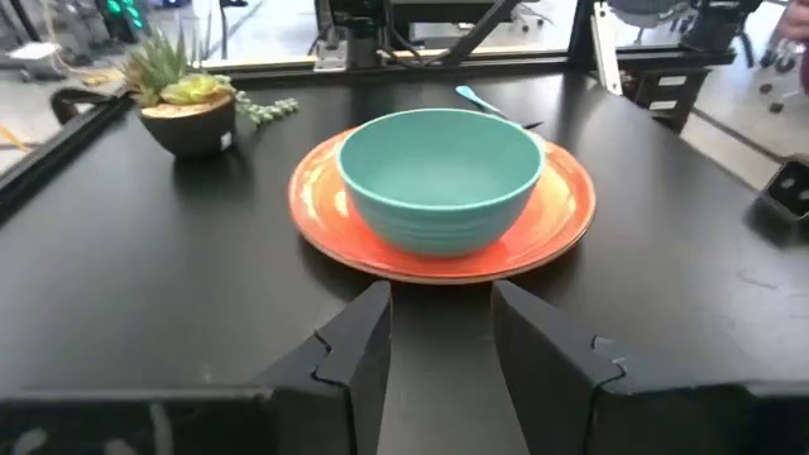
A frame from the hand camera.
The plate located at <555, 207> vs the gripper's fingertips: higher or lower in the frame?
higher
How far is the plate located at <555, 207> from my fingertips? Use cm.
approx. 26.2 cm
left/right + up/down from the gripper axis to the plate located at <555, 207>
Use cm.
right by 11.3 cm; down by 4.3 cm
